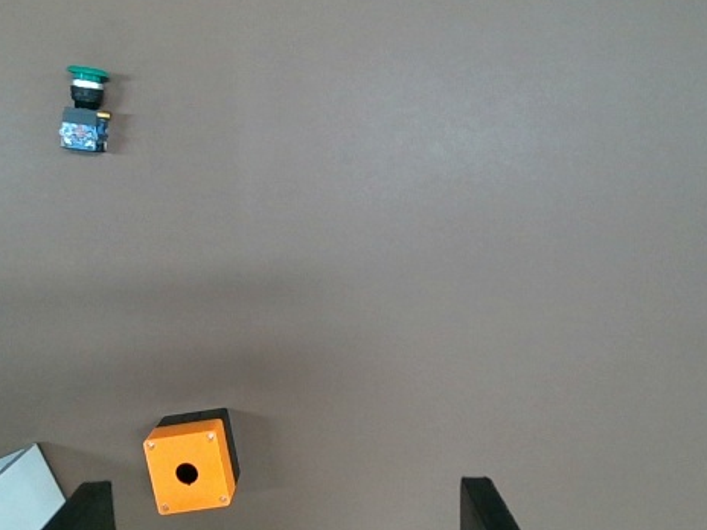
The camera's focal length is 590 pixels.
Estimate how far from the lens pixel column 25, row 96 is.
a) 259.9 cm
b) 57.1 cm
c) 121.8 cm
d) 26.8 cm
b

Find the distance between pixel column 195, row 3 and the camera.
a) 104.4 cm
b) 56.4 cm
b

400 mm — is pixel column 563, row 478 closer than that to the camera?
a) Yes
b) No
b

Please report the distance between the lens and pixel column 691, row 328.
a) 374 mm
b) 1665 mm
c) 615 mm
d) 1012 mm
c

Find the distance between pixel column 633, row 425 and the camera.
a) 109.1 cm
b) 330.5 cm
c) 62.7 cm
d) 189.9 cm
c

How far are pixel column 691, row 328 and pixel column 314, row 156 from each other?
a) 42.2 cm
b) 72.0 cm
a

